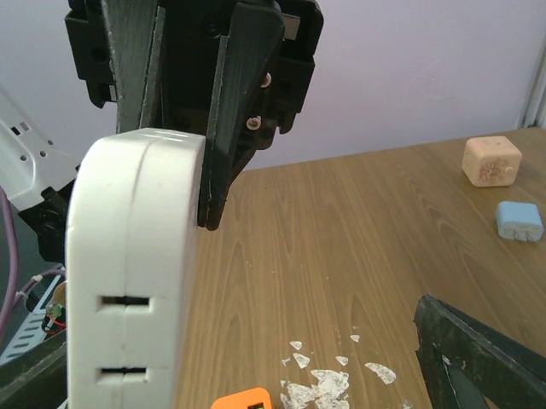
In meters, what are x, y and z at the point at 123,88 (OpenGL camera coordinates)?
(-0.044, 0.034, -0.097)

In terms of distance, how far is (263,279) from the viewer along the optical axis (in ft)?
1.34

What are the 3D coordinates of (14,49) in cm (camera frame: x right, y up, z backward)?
(-43.4, 26.0, -55.1)

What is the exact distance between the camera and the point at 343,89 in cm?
61.8

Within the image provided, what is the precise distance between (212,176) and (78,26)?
91 mm

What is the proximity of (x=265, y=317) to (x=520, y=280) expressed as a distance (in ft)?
0.91

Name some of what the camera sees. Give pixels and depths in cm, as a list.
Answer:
- light-blue cube (519,221): 38.8 cm
- socket strip (128,273): 4.8 cm

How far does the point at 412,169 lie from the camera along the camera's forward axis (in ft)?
1.85

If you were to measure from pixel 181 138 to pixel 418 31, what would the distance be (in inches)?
24.88

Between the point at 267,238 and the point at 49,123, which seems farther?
the point at 49,123

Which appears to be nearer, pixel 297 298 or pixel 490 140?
pixel 297 298

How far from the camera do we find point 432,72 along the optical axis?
0.61 metres

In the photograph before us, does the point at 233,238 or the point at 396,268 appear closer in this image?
the point at 396,268

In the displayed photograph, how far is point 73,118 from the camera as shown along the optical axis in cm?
62.5

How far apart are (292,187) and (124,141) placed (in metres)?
0.52

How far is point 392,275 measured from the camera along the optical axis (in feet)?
1.26

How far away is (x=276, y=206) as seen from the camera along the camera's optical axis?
1.741 feet

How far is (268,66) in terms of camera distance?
0.12 metres
